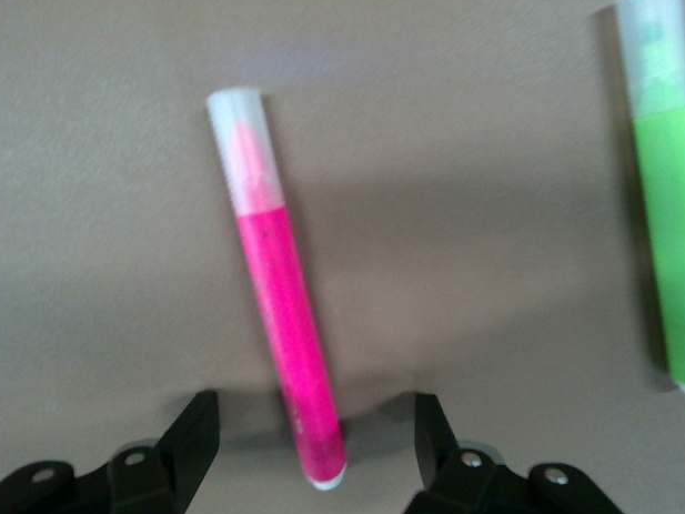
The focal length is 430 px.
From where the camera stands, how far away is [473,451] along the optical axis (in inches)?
4.38

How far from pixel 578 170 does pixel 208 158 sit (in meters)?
0.118

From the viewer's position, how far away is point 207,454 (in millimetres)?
144

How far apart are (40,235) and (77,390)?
0.178ft

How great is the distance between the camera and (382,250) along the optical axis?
0.140 metres

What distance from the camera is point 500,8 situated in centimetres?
12.6

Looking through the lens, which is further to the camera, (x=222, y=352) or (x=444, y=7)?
(x=222, y=352)

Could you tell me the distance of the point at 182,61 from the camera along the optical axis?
12.9 cm

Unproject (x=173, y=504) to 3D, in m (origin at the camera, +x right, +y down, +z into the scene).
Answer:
(-0.035, 0.052, 0.090)

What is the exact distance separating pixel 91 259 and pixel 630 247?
0.177 m

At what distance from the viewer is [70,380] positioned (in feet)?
0.485

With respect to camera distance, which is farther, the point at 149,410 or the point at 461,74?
the point at 149,410

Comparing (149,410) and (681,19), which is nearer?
(681,19)

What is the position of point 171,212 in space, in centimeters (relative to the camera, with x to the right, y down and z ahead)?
(-5.4, -1.4, 13.7)

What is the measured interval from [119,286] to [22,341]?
0.039 meters

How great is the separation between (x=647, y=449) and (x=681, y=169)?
101 millimetres

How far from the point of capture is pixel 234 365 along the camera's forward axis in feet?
0.484

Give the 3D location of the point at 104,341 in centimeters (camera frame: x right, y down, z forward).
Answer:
(-8.0, 2.8, 14.5)

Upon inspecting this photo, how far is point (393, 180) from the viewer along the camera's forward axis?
136 millimetres

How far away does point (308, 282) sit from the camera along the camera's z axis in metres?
0.142

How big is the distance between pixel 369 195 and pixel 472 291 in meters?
0.047
